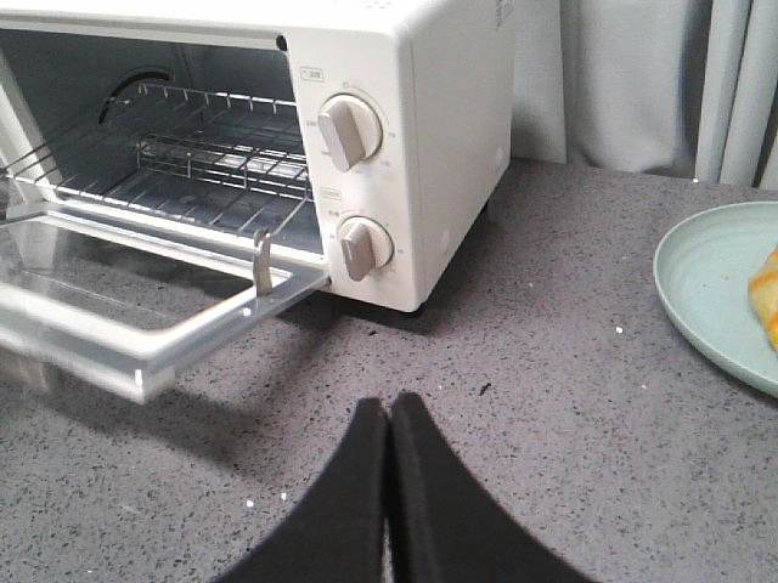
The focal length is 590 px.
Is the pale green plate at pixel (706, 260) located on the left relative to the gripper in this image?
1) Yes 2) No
2)
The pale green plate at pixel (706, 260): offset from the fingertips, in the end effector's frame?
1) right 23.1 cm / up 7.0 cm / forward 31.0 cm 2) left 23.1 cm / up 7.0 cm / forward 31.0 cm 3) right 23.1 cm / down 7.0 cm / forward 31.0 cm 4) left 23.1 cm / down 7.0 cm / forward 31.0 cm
3)
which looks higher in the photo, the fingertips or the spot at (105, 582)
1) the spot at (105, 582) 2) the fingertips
2)
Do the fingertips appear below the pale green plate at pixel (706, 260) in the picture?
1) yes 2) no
1)
